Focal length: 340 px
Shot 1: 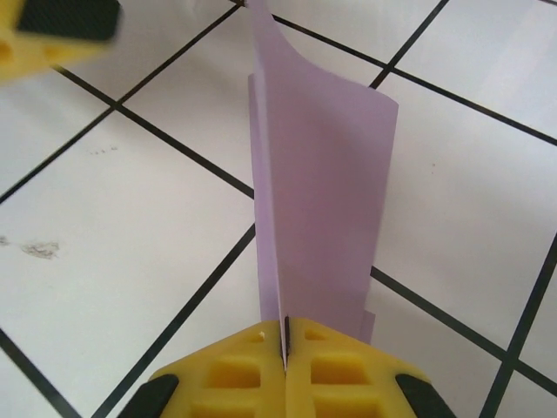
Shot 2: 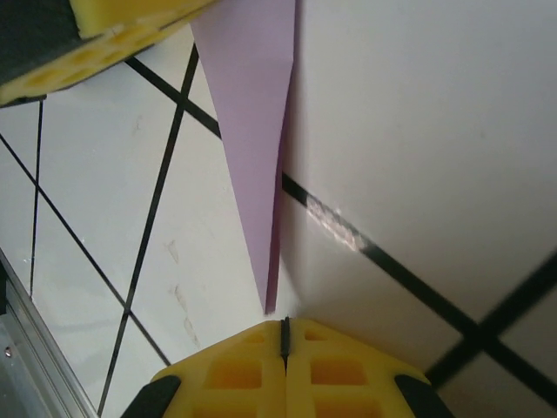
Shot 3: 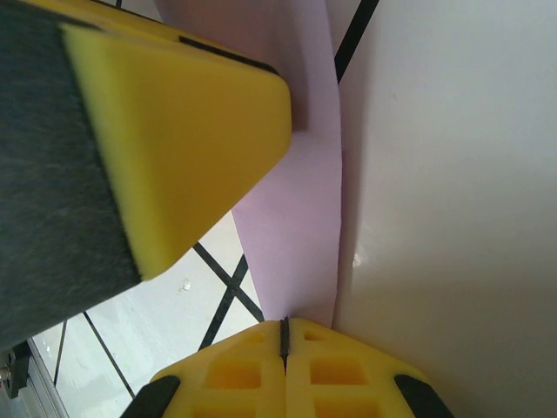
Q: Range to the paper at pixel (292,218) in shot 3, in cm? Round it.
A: 9
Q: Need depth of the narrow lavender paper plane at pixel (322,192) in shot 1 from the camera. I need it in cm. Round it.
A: 14
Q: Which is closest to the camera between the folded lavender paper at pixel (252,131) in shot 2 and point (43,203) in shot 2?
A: folded lavender paper at pixel (252,131) in shot 2
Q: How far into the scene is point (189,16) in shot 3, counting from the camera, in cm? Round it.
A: 10
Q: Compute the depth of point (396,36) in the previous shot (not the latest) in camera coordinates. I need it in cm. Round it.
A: 7
